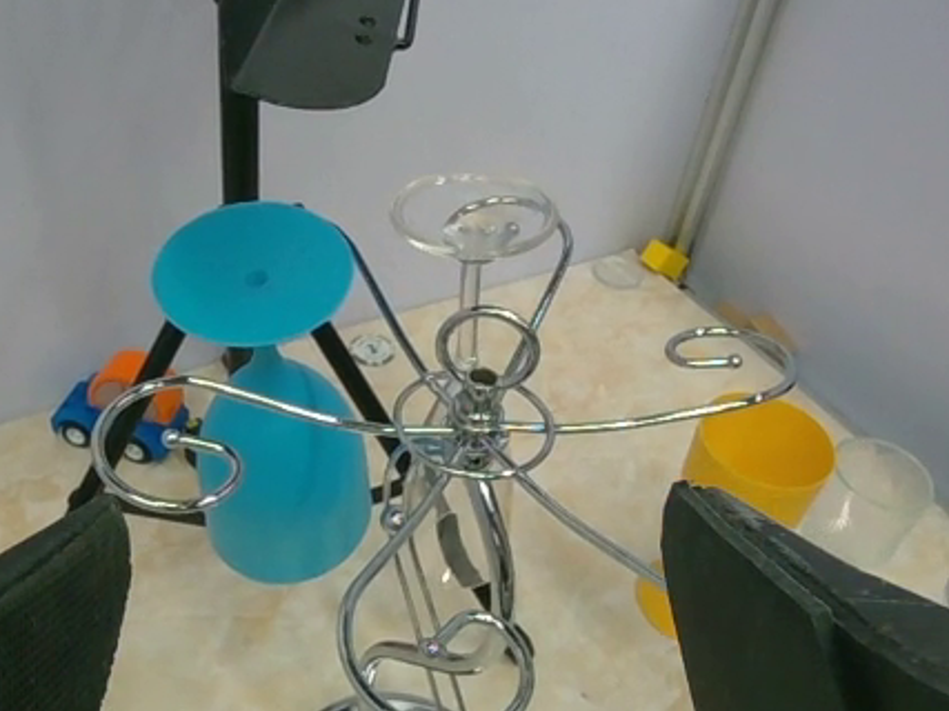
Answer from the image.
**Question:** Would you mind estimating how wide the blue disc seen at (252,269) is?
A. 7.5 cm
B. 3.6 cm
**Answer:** A. 7.5 cm

